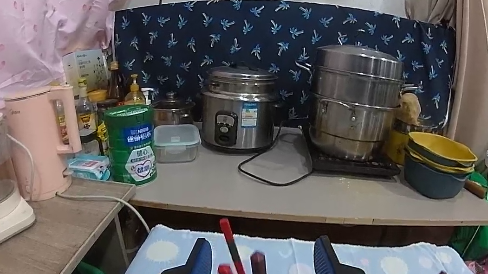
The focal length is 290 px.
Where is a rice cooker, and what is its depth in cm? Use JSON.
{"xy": [241, 97], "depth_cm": 82.3}
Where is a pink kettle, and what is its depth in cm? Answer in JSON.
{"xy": [40, 117], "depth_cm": 46.0}
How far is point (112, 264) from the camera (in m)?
0.667
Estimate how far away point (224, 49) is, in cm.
103.2
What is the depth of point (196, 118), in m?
1.096
